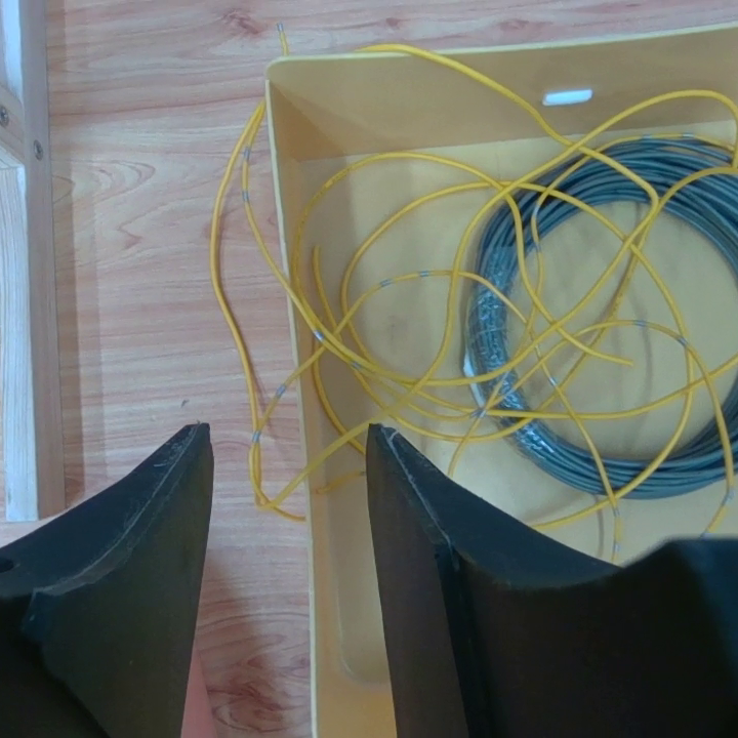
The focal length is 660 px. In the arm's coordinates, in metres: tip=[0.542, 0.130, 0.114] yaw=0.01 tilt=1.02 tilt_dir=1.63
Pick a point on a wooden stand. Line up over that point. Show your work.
Wooden stand: pixel (27, 309)
Spot straight below the gripper: (309, 447)
Error right in the image ≈ -0.096 m
Error up in the image ≈ 0.048 m
Image right, in the arm's axes = (cos(yaw), sin(yaw)) = (cos(0.01), sin(0.01)) = (1.000, 0.010)
Image up, in the arm's axes = (-sin(yaw), cos(yaw)) = (-0.010, 1.000)
Move = error right × image right + error up × image up = -0.096 × (1.000, 0.010) + 0.048 × (-0.010, 1.000) = (-0.096, 0.047) m
Goal = tip + move = (0.542, 0.130) + (-0.096, 0.047) = (0.446, 0.177) m
Distance to move = √((-0.096)² + 0.047²) = 0.107 m
Lined up already (within 0.02 m)? 0.107 ≥ 0.02, so no
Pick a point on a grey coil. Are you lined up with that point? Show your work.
Grey coil: pixel (719, 339)
Spot straight below the gripper: (309, 447)
Error right in the image ≈ 0.142 m
Error up in the image ≈ 0.037 m
Image right, in the arm's axes = (cos(yaw), sin(yaw)) = (cos(0.01), sin(0.01)) = (1.000, 0.010)
Image up, in the arm's axes = (-sin(yaw), cos(yaw)) = (-0.010, 1.000)
Move = error right × image right + error up × image up = 0.142 × (1.000, 0.010) + 0.037 × (-0.010, 1.000) = (0.142, 0.038) m
Goal = tip + move = (0.542, 0.130) + (0.142, 0.038) = (0.684, 0.168) m
Distance to move = √(0.142² + 0.038²) = 0.147 m
Lined up (within 0.02 m)? 0.147 ≥ 0.02, so no
